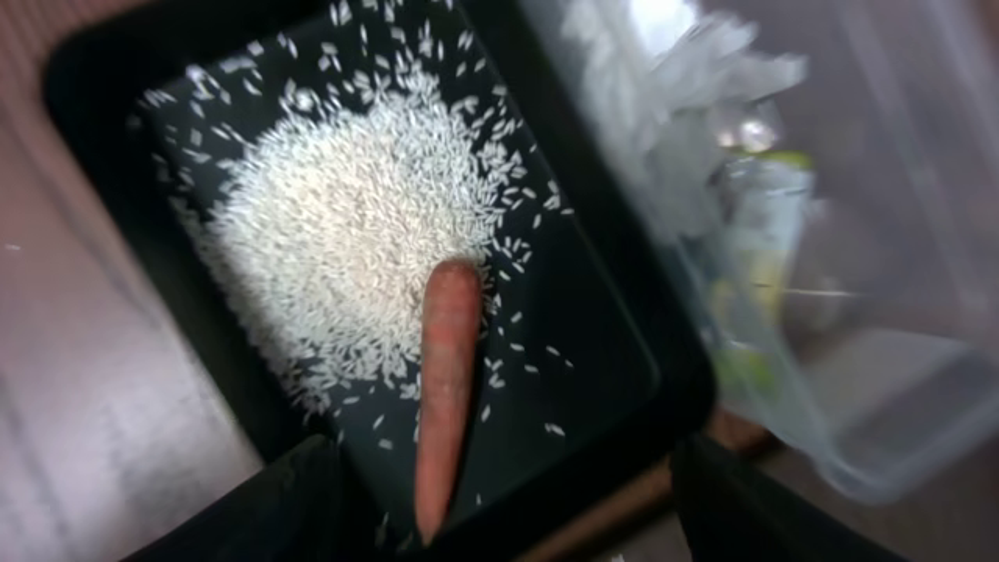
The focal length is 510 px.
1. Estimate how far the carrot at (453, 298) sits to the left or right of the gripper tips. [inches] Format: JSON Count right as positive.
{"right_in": -0.9}
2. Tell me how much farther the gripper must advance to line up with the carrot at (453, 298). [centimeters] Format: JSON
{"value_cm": 12.6}
